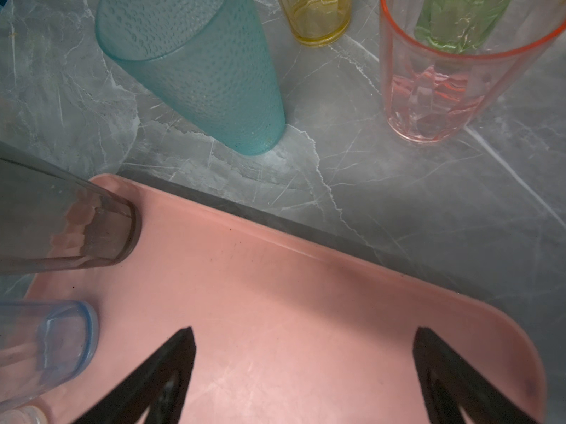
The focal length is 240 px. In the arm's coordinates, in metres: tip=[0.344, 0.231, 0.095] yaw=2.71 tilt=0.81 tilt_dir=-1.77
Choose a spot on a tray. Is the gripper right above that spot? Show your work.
Tray: at (304, 318)
Going straight down, the gripper lands at: (325, 317)
Error right in the picture ≈ -0.016 m
Error up in the picture ≈ -0.001 m
Picture right, in the arm's axes = (cos(yaw), sin(yaw)) = (cos(2.71), sin(2.71)) = (-0.908, 0.418)
Picture up, in the arm's axes = (-sin(yaw), cos(yaw)) = (-0.418, -0.908)
Move = error right × picture right + error up × picture up = -0.016 × (-0.908, 0.418) + (-0.001) × (-0.418, -0.908) = (0.015, -0.006) m
New position = tip + move = (0.344, 0.231) + (0.015, -0.006) = (0.359, 0.225) m
Distance to move = √(0.015² + (-0.006)²) = 0.016 m
Lined up (within 0.02 m)? 0.016 < 0.02, so yes
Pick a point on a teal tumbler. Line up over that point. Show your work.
Teal tumbler: at (191, 47)
Going straight down, the gripper lands at: (325, 317)
Error right in the picture ≈ -0.038 m
Error up in the picture ≈ 0.112 m
Picture right, in the arm's axes = (cos(yaw), sin(yaw)) = (cos(2.71), sin(2.71)) = (-0.908, 0.418)
Picture up, in the arm's axes = (-sin(yaw), cos(yaw)) = (-0.418, -0.908)
Move = error right × picture right + error up × picture up = -0.038 × (-0.908, 0.418) + 0.112 × (-0.418, -0.908) = (-0.012, -0.118) m
New position = tip + move = (0.344, 0.231) + (-0.012, -0.118) = (0.332, 0.113) m
Distance to move = √((-0.012)² + (-0.118)²) = 0.119 m
Lined up to begin with (within 0.02 m)? 0.119 ≥ 0.02, so no
